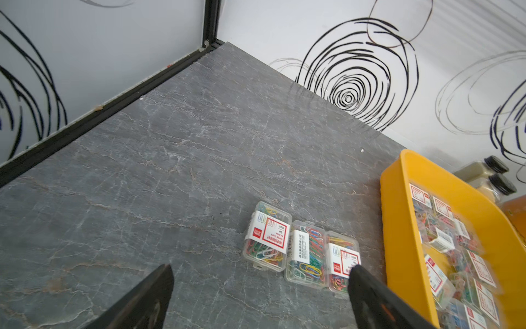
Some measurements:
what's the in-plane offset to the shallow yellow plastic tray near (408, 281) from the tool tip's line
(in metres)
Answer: 0.183 metres to the right; 0.135 metres down
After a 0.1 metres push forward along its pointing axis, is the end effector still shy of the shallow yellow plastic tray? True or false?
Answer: false
